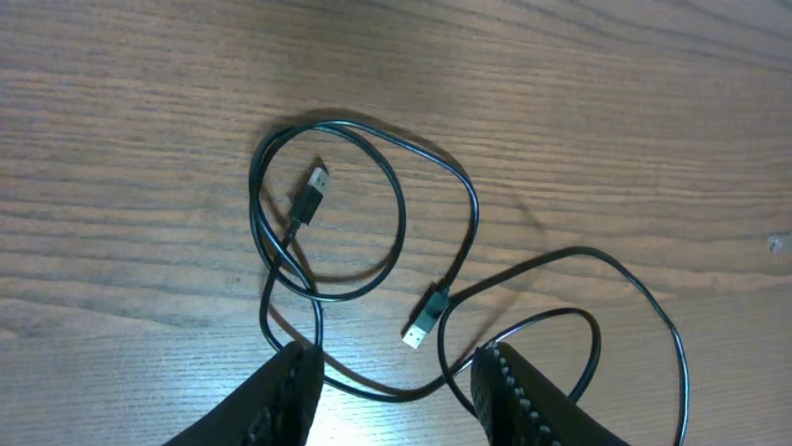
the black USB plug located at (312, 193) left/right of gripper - Left.
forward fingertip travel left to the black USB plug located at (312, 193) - 15.2 cm.
